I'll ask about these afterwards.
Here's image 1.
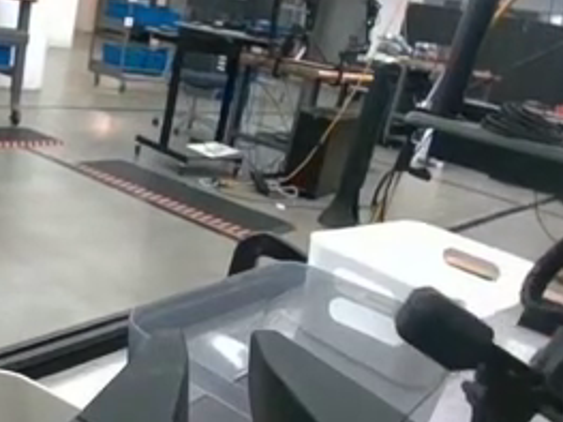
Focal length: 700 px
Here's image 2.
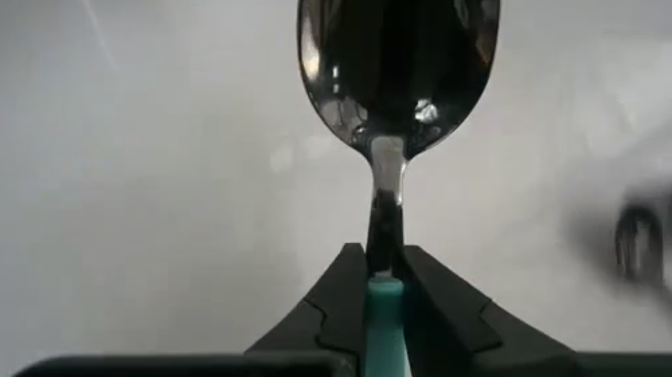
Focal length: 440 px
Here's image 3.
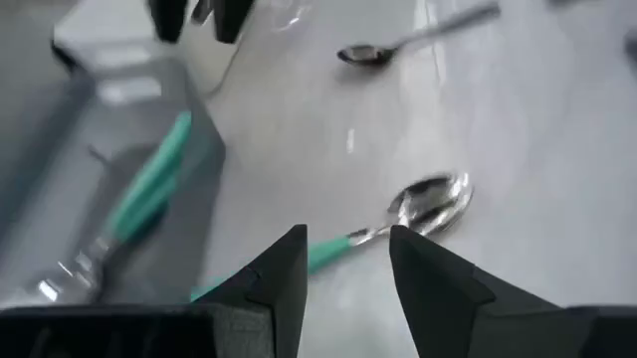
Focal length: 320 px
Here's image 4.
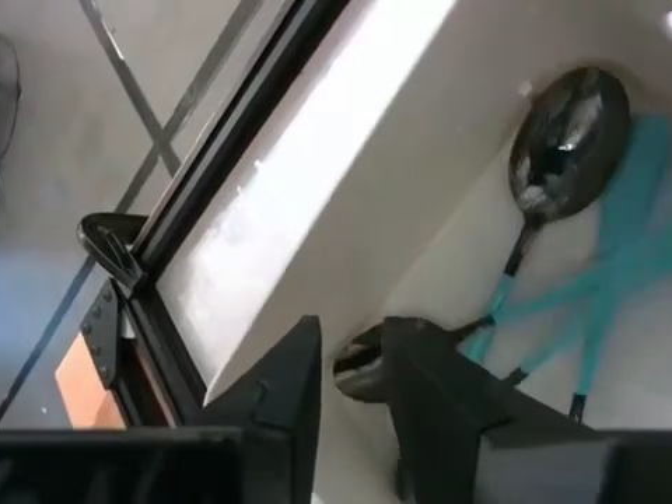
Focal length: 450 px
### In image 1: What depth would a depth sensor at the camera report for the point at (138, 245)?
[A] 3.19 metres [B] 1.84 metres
[A]

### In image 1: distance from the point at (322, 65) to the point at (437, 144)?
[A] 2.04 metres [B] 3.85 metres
[B]

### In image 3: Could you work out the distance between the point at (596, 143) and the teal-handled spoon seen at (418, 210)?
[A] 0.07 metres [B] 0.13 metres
[B]

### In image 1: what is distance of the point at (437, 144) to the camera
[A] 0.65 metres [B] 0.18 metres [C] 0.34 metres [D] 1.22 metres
[D]

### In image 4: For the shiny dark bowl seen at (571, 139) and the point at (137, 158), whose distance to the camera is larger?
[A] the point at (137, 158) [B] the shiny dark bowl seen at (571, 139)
[A]

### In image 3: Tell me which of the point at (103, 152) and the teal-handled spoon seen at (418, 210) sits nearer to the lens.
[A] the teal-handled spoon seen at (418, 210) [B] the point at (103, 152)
[A]

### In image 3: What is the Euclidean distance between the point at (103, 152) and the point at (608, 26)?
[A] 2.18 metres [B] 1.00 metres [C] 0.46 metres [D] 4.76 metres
[C]

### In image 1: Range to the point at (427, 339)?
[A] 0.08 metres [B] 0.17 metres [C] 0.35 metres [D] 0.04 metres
[C]

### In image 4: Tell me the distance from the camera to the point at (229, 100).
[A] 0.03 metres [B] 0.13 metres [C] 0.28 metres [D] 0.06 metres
[C]

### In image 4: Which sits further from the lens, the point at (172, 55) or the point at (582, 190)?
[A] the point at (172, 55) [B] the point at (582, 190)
[A]

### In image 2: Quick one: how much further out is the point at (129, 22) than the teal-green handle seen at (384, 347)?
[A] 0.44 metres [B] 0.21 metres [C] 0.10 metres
[C]

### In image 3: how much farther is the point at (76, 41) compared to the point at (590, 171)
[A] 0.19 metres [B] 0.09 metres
[B]

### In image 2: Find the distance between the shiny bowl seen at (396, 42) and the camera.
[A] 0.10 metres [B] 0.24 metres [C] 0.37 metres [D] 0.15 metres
[A]

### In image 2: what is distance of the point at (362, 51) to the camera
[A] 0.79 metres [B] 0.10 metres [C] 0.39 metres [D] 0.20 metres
[B]

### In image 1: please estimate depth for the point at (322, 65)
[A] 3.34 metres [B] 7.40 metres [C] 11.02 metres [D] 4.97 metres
[D]

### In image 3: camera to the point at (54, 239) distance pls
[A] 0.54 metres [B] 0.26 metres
[B]

